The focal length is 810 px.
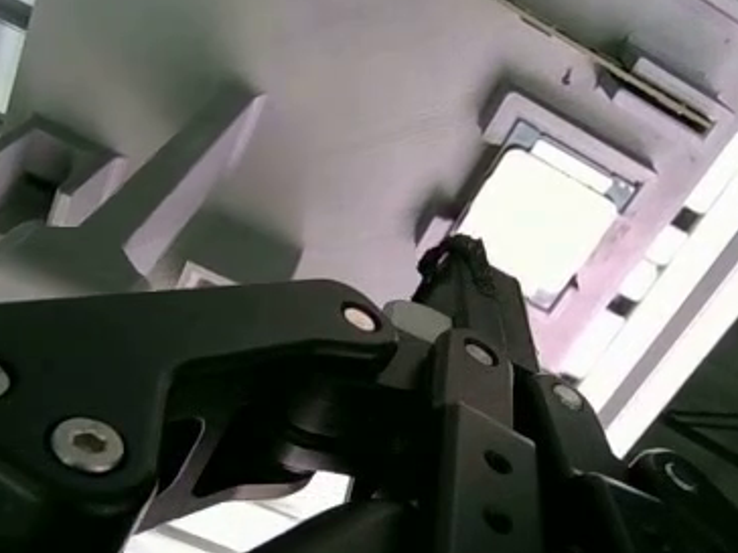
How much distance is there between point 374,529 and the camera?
8.3 centimetres

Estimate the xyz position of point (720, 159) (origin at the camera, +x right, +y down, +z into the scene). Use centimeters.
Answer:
(12.0, -4.0, 27.3)

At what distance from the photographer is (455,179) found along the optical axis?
0.28m

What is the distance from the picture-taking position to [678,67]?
25.6 centimetres

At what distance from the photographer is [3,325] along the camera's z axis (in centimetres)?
8.4

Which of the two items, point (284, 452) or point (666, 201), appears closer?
point (284, 452)

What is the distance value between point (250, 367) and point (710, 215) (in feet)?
0.76

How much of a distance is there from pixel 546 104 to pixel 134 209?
0.464 feet

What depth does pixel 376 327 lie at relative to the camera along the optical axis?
4.76 inches

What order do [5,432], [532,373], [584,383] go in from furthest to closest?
1. [584,383]
2. [532,373]
3. [5,432]

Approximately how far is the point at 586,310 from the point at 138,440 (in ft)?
0.80

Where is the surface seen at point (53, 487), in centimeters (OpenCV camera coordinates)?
(-2.7, 1.8, 6.9)

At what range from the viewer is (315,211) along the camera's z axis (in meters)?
0.29

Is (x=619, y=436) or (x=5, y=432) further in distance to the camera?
(x=619, y=436)

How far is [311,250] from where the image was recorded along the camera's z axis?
0.975ft

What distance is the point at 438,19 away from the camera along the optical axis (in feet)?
0.84

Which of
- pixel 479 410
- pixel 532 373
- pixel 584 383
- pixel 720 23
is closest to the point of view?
pixel 479 410

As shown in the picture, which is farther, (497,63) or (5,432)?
(497,63)

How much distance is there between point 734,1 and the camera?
8.77 inches

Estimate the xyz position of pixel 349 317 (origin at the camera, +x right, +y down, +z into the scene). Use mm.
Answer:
(-3, 6, 119)

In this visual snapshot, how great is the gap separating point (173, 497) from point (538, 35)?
7.97 inches

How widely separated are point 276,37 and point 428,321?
156mm

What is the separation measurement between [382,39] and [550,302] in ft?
0.34
